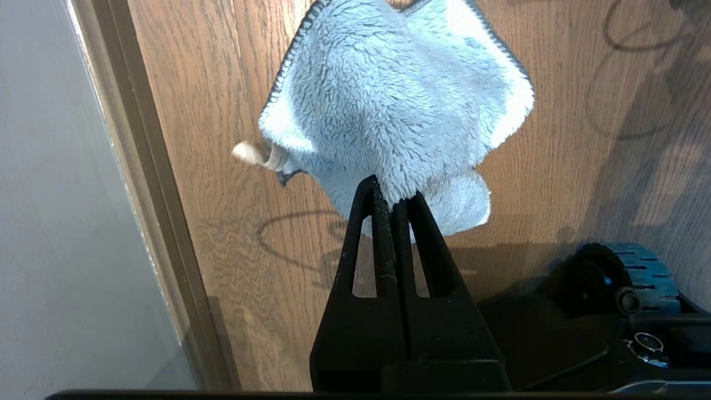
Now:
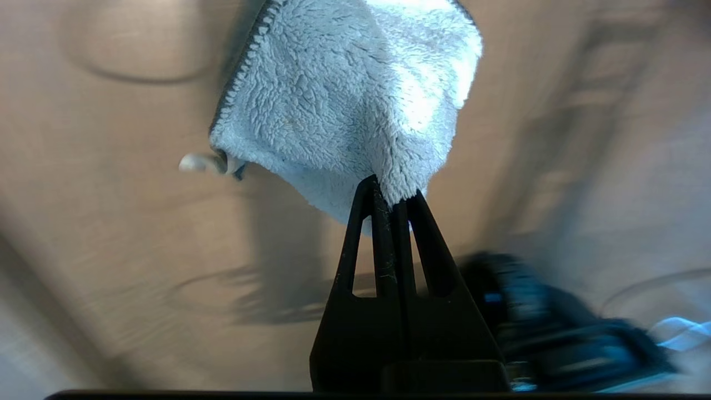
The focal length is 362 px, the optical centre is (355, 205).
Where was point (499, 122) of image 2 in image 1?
[614, 76]
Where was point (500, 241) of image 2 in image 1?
[617, 233]
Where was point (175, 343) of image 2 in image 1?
[263, 294]
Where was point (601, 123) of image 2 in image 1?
out of view
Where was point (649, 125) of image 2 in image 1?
out of view
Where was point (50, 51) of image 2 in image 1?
out of view
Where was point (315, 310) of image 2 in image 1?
hidden
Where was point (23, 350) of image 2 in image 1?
[151, 243]
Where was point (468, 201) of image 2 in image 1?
[577, 173]
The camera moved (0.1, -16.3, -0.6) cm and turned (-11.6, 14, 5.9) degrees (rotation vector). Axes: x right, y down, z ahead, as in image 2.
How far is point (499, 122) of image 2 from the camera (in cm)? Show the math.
Match in image 1: (614, 76)
Lens distortion: small
Corrected for the turn = (614, 76) rotated by (11.6, -14, -5.9) degrees = (499, -12)
Shift in y = -12 − 122 = -134 px
Pixels from centre = -12 − 205 = -217 px
Depth = (focal length × move down − pixels from centre × move ahead) / shift = (362 × (-16.3) − (-217) × (-0.6)) / (-134) = (-5900.6 − 130.2) / (-134) = -6030.8 / (-134) = 45.0 cm
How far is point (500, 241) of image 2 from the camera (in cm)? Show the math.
Match in image 1: (617, 233)
Lens distortion: small
Corrected for the turn = (617, 233) rotated by (11.6, -14, -5.9) degrees = (500, 141)
Shift in y = 141 − 241 = -100 px
Pixels from centre = 141 − 205 = -64 px
Depth = (focal length × move down − pixels from centre × move ahead) / shift = (362 × (-16.3) − (-64) × (-0.6)) / (-100) = (-5900.6 − 38.4) / (-100) = -5939 / (-100) = 59.4 cm
